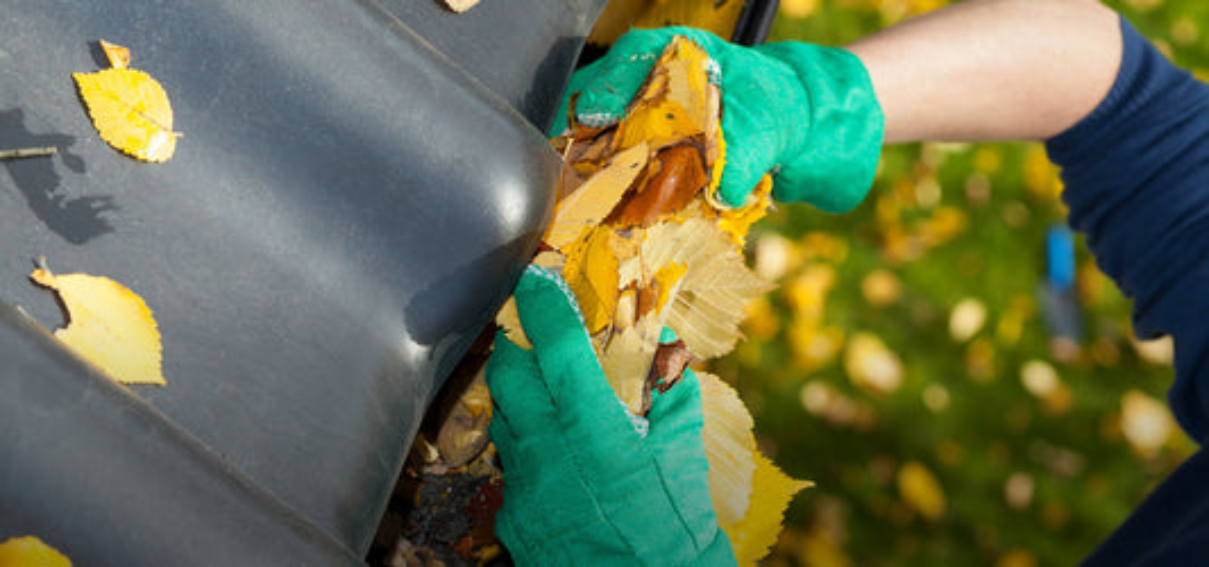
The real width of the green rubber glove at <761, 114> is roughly 10.6 centimetres.
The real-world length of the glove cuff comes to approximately 10.6 centimetres.
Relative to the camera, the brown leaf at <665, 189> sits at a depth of 56.1 centimetres.
